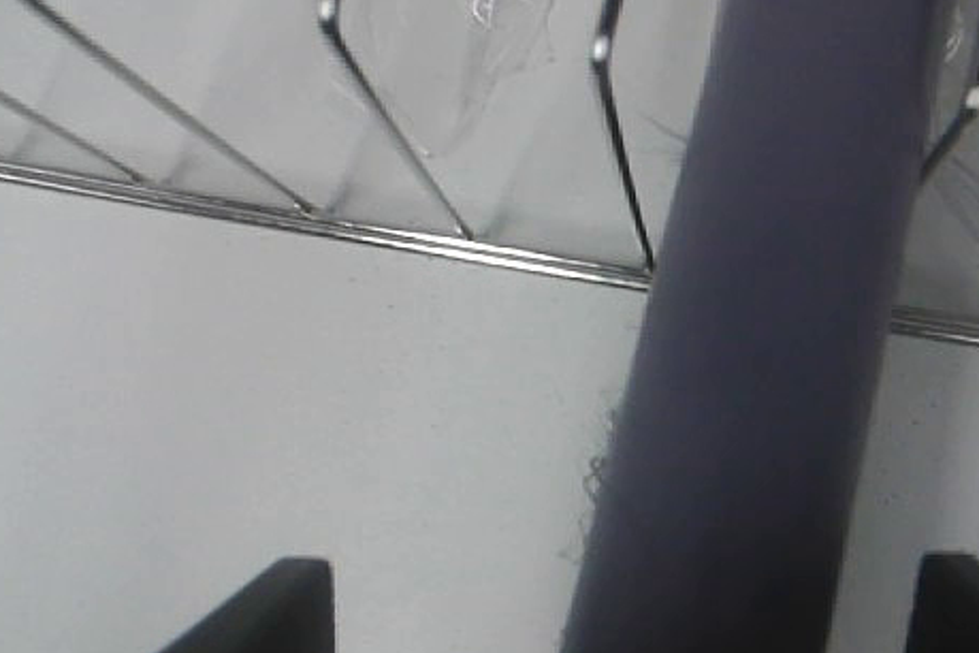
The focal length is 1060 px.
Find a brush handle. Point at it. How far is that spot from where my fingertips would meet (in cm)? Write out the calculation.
Where the fingertips would meet: pixel (620, 631), depth ~ 12.0 cm
Brush handle: pixel (768, 415), depth ~ 12.1 cm
Ahead = object depth - fingertip depth = 12.1 - 12.0 = 0.1 cm
Right of the fingertips ~ 1.7 cm
Down from the fingertips ~ -2.4 cm
Distance = sqrt(ahead**2 + right**2 + down**2) = sqrt(0.1**2 + 1.7**2 + (-2.4)**2) = 2.9 cm
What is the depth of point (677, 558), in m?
0.119
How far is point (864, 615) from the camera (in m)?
0.215
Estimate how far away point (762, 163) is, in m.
0.127
